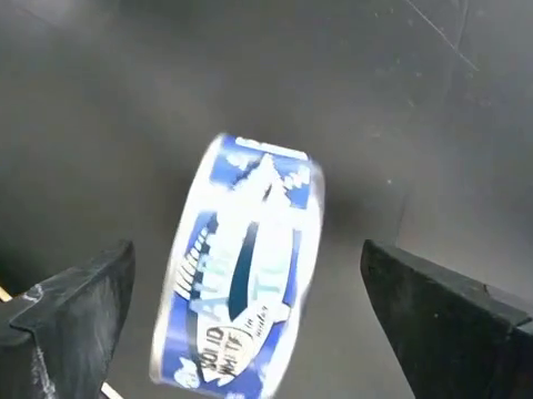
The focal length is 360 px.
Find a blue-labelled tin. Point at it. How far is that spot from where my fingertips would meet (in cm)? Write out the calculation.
Where the fingertips would meet: at (258, 259), depth ≈ 10.9 cm
Blue-labelled tin: at (241, 261), depth ≈ 8.2 cm
Ahead = object depth - fingertip depth = 8.2 - 10.9 = -2.7 cm
Right of the fingertips ≈ -0.7 cm
Down from the fingertips ≈ -0.4 cm
Total distance = √(ahead² + right² + down²) = √((-2.7)² + (-0.7)² + (-0.4)²) = 2.8 cm
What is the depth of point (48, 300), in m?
0.068
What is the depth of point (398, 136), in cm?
15.5
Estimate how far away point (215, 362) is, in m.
0.087
